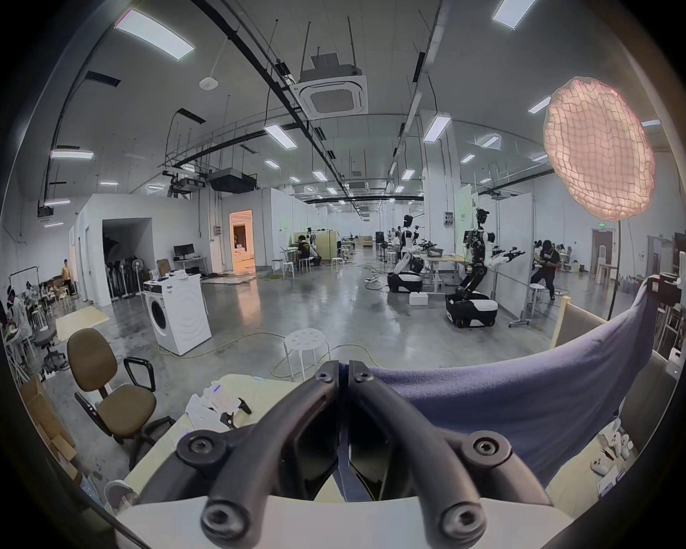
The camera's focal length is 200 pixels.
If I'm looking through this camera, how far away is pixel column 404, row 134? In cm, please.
459.9 cm.
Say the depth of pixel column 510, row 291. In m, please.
2.356 m.
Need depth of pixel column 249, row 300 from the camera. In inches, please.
150.4 in.
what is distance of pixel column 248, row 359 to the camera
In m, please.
1.821 m.
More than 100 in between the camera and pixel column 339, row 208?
Yes.
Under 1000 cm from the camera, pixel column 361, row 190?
Yes.
